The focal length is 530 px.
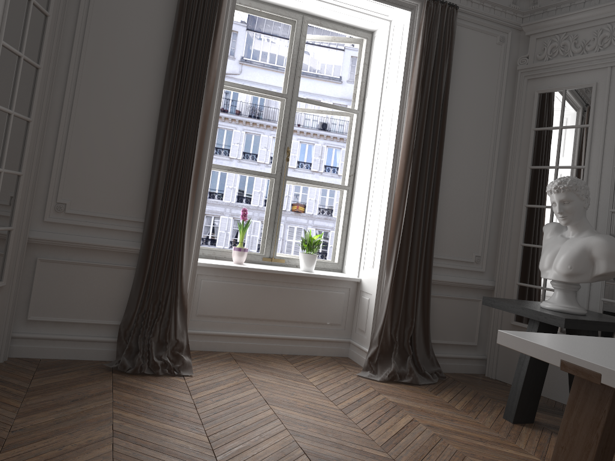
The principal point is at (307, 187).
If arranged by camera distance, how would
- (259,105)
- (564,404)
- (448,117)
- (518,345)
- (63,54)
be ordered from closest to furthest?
(518,345) < (63,54) < (564,404) < (448,117) < (259,105)

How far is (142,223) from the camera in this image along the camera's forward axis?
3.73 meters

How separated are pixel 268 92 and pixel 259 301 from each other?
183cm

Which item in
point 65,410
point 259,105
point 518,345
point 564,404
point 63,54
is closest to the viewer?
point 518,345

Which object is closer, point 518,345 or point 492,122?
point 518,345

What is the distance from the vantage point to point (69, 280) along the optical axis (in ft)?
11.7

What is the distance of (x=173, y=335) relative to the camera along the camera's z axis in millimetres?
3615

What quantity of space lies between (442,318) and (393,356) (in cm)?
68

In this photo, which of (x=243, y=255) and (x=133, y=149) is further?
(x=243, y=255)

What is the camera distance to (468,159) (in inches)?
185

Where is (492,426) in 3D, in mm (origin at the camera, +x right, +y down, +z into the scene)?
(1158, 1500, 3328)

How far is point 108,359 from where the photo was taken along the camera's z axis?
361 cm

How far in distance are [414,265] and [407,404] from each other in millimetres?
1128

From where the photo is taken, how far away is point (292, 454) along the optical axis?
8.34 ft

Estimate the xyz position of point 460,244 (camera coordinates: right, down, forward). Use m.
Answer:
(1.34, 0.50, 4.64)

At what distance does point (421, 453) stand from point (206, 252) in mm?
2439

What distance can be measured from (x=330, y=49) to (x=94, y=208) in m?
5.21

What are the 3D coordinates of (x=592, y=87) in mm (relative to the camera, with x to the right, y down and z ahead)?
(2277, -795, 4241)

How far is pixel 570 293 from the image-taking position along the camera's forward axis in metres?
3.55

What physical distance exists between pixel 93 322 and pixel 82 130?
4.27ft

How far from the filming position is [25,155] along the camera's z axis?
3.23m

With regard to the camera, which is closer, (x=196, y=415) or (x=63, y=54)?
(x=196, y=415)

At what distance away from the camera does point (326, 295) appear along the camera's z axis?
458cm
